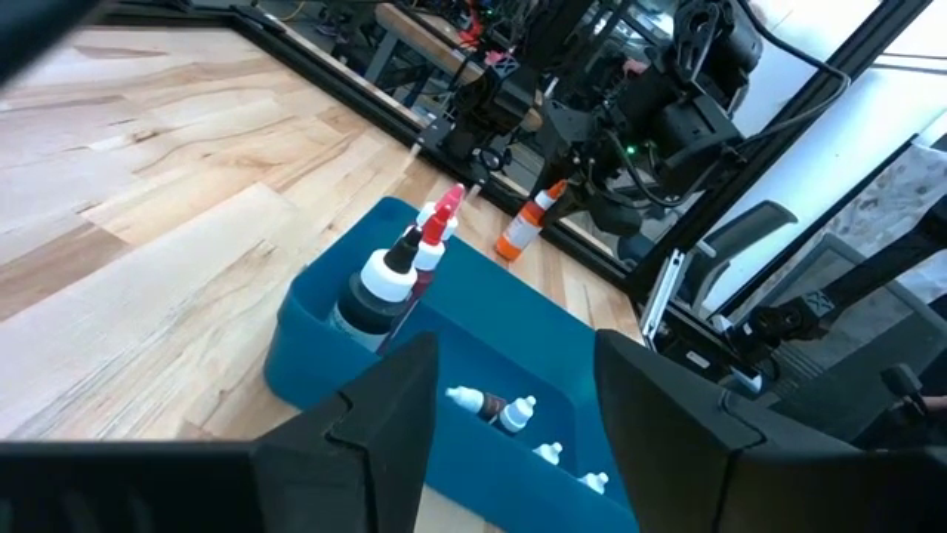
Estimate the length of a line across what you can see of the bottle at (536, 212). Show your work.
True size ≈ 11.8 cm
Edge pixels: (501, 256), (562, 181)
Size in pixels = √((562 − 501)² + (256 − 181)²) = 97 px
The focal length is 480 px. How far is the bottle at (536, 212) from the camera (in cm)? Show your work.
Distance from the camera = focal length × true size ÷ size in pixels = 480 × 11.8 ÷ 97 = 58.4 cm
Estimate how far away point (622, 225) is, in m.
0.492
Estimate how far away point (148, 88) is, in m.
0.436
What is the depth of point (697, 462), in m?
0.064
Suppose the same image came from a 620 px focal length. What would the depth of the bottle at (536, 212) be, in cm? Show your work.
Distance from the camera = focal length × true size ÷ size in pixels = 620 × 11.8 ÷ 97 = 75.4 cm
